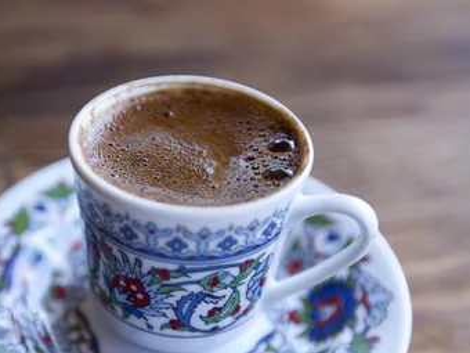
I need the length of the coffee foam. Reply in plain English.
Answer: Physically, the coffee foam is about 2.1 in in length.
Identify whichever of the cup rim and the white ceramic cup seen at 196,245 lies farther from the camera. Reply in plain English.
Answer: Checking the cup rim against the white ceramic cup seen at 196,245, the farther from the camera turns out to be the cup rim.
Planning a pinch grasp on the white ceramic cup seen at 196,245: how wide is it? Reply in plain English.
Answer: To grasp the white ceramic cup seen at 196,245, the gripper must open about 2.5 in.
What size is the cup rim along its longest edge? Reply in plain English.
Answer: Measured end to end, the cup rim is approximately 2.5 in.
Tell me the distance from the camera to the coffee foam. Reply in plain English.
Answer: The camera sees the coffee foam at a depth of 8.7 in.
